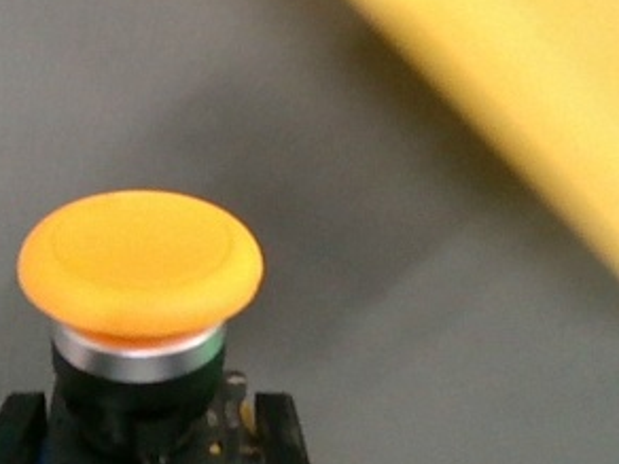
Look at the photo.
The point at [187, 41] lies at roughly 18cm from the camera.
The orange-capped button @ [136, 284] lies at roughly 12cm from the camera.
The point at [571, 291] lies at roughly 24cm from the camera.
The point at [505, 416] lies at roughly 25cm from the camera.
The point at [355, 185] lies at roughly 21cm from the camera.
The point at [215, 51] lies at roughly 19cm from the camera.
